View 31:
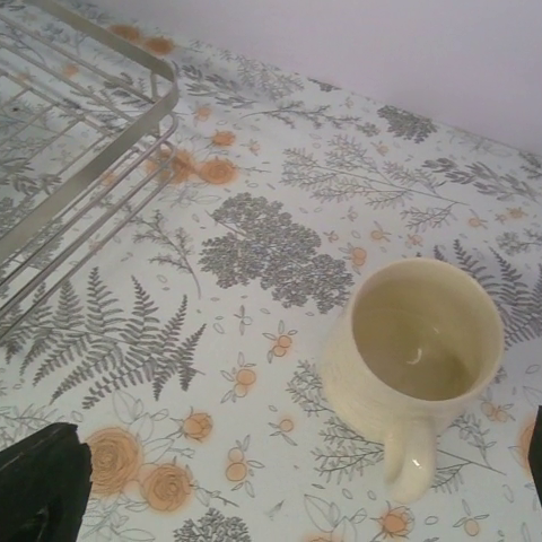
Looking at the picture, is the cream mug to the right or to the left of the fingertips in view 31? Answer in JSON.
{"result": "right"}
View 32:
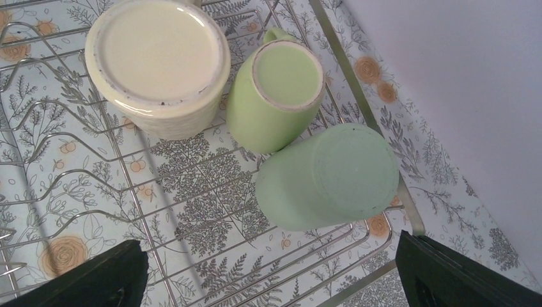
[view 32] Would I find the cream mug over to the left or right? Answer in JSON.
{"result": "left"}
